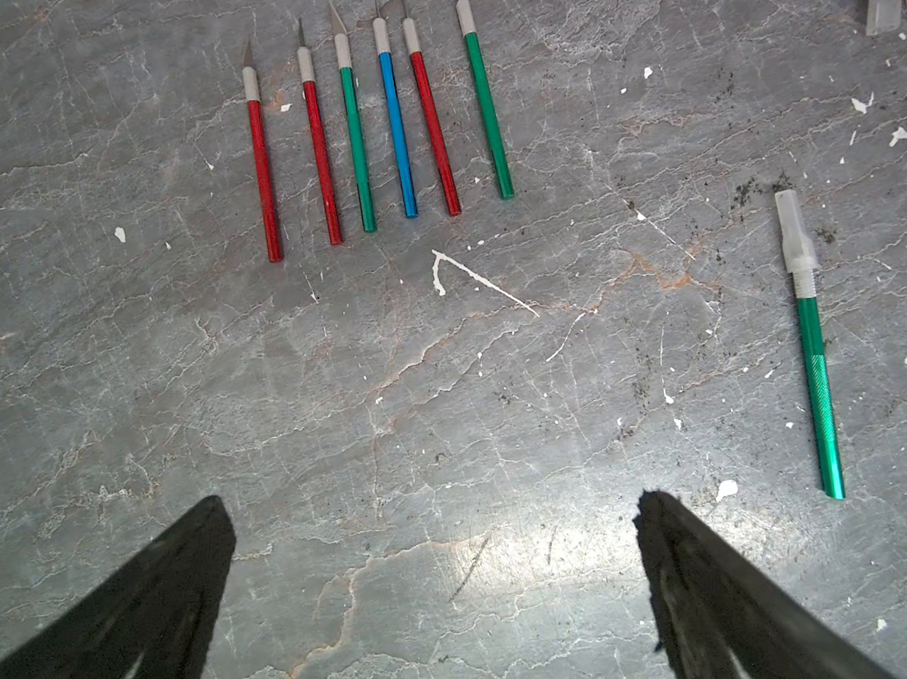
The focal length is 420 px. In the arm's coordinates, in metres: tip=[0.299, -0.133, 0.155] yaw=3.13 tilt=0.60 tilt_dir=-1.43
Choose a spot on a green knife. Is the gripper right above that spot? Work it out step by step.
Green knife: pixel (816, 385)
Spot straight below the gripper: (463, 416)
Offset right in the image ≈ 0.180 m
Offset up in the image ≈ 0.017 m
Image right, in the arm's axes = (cos(yaw), sin(yaw)) = (cos(3.13), sin(3.13)) = (-1.000, 0.012)
Image up, in the arm's axes = (-sin(yaw), cos(yaw)) = (-0.012, -1.000)
Move = offset right × image right + offset up × image up = 0.180 × (-1.000, 0.012) + 0.017 × (-0.012, -1.000) = (-0.180, -0.015) m
New position = tip + move = (0.299, -0.133) + (-0.180, -0.015) = (0.119, -0.148) m
Distance to move = √((-0.180)² + (-0.015)²) = 0.181 m
Lined up (within 0.02 m)? 0.181 ≥ 0.02, so no
